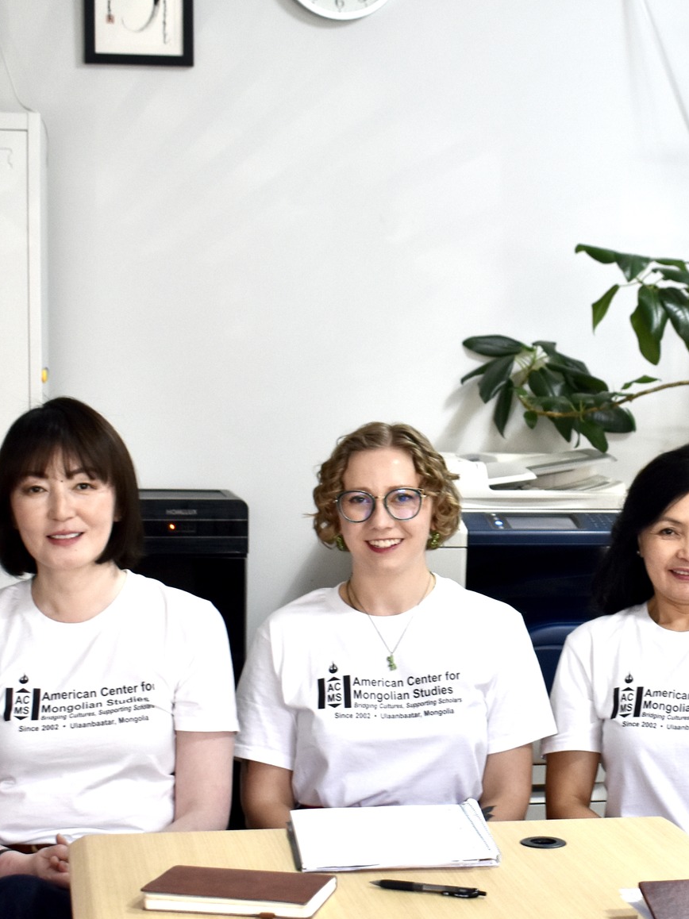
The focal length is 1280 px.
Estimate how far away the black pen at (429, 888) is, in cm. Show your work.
Opposite edges: (372, 883), (485, 894)
Real size across the line of sight ≈ 12.4 cm
Size in the image = √((485 - 372)² + (894 - 883)²) = 114 px
Depth = focal length · real size / size in the image = 1280 · 12.4 / 114 = 139.2 cm
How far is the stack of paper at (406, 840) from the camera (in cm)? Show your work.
Opposite edges: (290, 840), (490, 832)
Real size across the line of sight ≈ 24.2 cm
Size in the image = √((490 - 290)² + (840 - 832)²) = 200 px
Depth = focal length · real size / size in the image = 1280 · 24.2 / 200 = 154.9 cm
